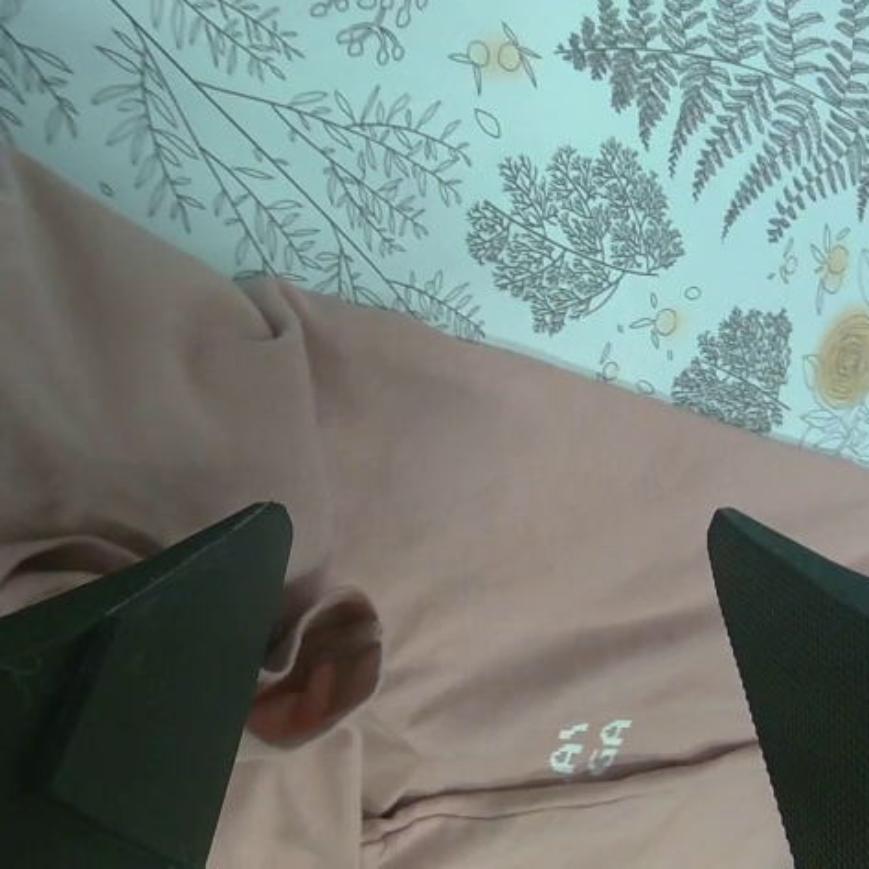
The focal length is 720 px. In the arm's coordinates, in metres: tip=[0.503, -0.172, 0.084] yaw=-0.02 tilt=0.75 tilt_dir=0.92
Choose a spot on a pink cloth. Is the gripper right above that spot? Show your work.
Pink cloth: at (504, 509)
Spot straight below the gripper: (385, 438)
Offset right in the picture ≈ 0.039 m
Offset up in the picture ≈ -0.030 m
Picture right, in the arm's axes = (cos(yaw), sin(yaw)) = (cos(-0.02), sin(-0.02)) = (1.000, -0.020)
Picture up, in the arm's axes = (-sin(yaw), cos(yaw)) = (0.020, 1.000)
Move = offset right × picture right + offset up × picture up = 0.039 × (1.000, -0.020) + (-0.030) × (0.020, 1.000) = (0.038, -0.031) m
Goal = tip + move = (0.503, -0.172) + (0.038, -0.031) = (0.541, -0.203) m
Distance to move = √(0.038² + (-0.031)²) = 0.049 m
Lined up (within 0.02 m)? 0.049 ≥ 0.02, so no
